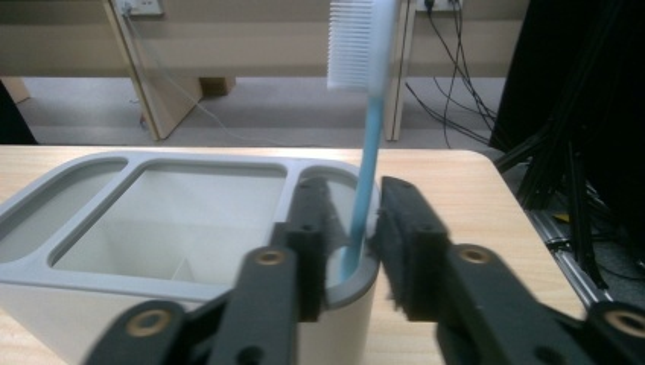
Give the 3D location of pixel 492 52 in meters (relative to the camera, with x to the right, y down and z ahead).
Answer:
(0.704, -0.540, 1.350)

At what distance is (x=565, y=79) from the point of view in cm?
103.8

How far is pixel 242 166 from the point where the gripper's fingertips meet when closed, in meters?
0.067

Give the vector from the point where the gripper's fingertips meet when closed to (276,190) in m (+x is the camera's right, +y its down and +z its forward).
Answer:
(-0.031, -0.005, 0.047)

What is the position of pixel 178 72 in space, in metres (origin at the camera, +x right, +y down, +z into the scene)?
(-0.636, -0.498, 1.469)

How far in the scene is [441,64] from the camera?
1389 mm

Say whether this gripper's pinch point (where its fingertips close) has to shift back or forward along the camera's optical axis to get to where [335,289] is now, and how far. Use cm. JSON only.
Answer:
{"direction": "back", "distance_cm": 2.1}

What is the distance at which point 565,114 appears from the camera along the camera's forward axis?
979mm

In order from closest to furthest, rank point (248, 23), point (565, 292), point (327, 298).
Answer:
point (327, 298), point (565, 292), point (248, 23)

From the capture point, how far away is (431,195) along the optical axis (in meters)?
0.308

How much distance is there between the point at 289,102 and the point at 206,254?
1878 millimetres

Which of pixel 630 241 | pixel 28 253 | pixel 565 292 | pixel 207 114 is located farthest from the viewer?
pixel 207 114

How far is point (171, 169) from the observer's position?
16.3 centimetres

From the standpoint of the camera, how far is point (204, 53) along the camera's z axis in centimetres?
140.8

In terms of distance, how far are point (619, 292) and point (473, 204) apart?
98.8 cm

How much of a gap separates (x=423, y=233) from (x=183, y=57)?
1589 mm

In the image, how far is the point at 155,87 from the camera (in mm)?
1563

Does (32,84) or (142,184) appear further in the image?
(32,84)

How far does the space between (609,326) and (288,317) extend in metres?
0.054

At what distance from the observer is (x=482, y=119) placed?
1.782 meters

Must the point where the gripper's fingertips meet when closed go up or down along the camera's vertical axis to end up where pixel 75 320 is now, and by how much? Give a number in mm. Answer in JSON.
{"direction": "down", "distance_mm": 39}

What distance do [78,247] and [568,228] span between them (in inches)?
54.36

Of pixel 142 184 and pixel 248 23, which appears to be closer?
pixel 142 184

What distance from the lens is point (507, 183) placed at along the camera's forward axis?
1.324 meters

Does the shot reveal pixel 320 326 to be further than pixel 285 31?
No

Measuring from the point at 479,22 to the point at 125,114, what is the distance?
1890 millimetres

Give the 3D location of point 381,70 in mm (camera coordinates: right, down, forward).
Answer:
(16, -29, 85)
